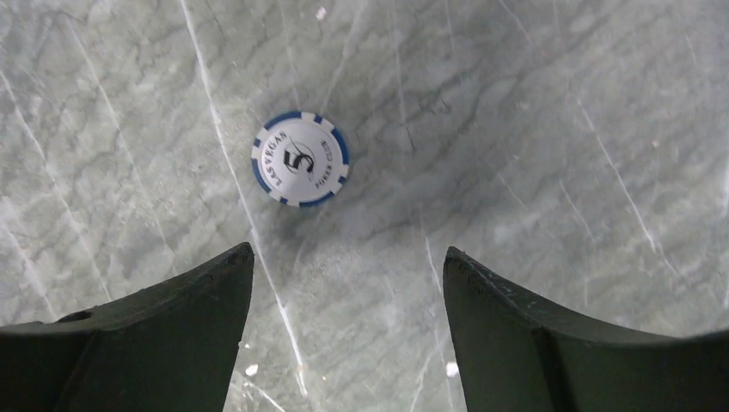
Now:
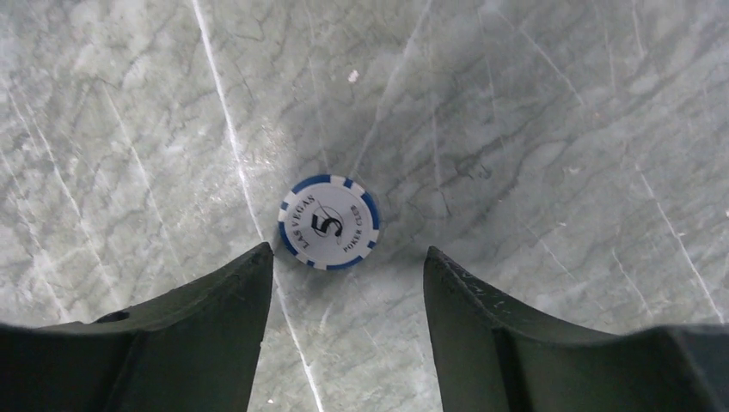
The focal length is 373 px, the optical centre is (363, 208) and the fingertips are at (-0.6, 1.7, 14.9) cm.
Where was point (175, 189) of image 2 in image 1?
[146, 129]
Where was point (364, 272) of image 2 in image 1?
[335, 209]
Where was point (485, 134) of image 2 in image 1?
[444, 70]
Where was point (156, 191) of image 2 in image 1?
[127, 132]
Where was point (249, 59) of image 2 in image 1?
out of view
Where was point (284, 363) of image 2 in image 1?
[259, 305]
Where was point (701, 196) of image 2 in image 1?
[633, 129]
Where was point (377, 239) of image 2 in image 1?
[347, 174]
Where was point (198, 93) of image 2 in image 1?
[167, 29]
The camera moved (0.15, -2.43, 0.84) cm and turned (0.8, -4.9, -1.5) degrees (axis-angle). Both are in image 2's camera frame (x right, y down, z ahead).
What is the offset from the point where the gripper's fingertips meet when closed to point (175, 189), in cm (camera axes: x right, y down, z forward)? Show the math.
Same point in image 1: (146, 129)
Lens distortion: small
With the camera's turn undone = (146, 129) rotated by (-0.8, 4.9, 1.5) degrees = (189, 133)
Parallax in y = 133 − 189 = -56 px
Pixels from centre = 133 − 208 = -75 px
Depth = (focal length × move down − pixels from centre × move ahead) ÷ parallax = (373 × (-2.43) − (-75) × 0.84) ÷ (-56) = (-906.39 − (-63)) ÷ (-56) = -843.39 ÷ (-56) = 15.1 cm
Right of the camera = (x − centre x) × depth ÷ focal length = (175 − 363) × 15.1 ÷ 373 = -7.6 cm
Down from the camera = (y − centre y) × depth ÷ focal length = (189 − 208) × 15.1 ÷ 373 = -0.8 cm
From the fingertips = (right, down, depth) − fingertips = (-7.6, -0.8, 15.1) − (-0.6, 1.7, 14.9) = (-7.0, -2.5, 0.2) cm
Between the fingers? no
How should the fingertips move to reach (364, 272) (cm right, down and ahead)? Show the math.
Same point in image 1: (335, 209)
Lens distortion: small
With the camera's turn undone = (335, 209) rotated by (-0.8, 4.9, 1.5) degrees = (367, 214)
Parallax in y = 214 − 272 = -58 px
Pixels from centre = 214 − 208 = 6 px
Depth = (focal length × move down − pixels from centre × move ahead) ÷ parallax = (373 × (-2.43) − 6 × 0.84) ÷ (-58) = (-906.39 − 5.04) ÷ (-58) = -911.43 ÷ (-58) = 15.7 cm
Right of the camera = (x − centre x) × depth ÷ focal length = (364 − 363) × 15.7 ÷ 373 = 0.0 cm
Down from the camera = (y − centre y) × depth ÷ focal length = (272 − 208) × 15.7 ÷ 373 = 2.7 cm
From the fingertips = (right, down, depth) − fingertips = (0.0, 2.7, 15.7) − (-0.6, 1.7, 14.9) = (0.6, 1.0, 0.8) cm
Between the fingers? maybe
